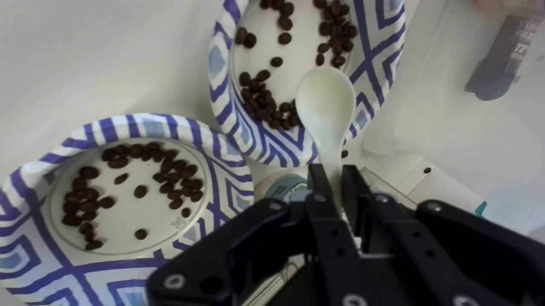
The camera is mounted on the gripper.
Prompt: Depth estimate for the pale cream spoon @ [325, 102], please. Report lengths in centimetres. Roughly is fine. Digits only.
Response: 20

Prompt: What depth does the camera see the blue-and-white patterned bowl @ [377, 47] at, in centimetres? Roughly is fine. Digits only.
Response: 23

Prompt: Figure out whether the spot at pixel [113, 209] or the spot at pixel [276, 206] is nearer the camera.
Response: spot at pixel [276, 206]

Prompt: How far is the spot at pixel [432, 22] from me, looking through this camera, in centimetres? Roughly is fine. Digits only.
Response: 28

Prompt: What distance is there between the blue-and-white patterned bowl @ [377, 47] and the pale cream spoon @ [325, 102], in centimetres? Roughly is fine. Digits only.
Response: 8

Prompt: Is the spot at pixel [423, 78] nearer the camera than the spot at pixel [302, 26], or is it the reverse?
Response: spot at pixel [302, 26]

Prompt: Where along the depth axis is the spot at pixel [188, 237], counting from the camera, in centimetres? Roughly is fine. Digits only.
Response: 25

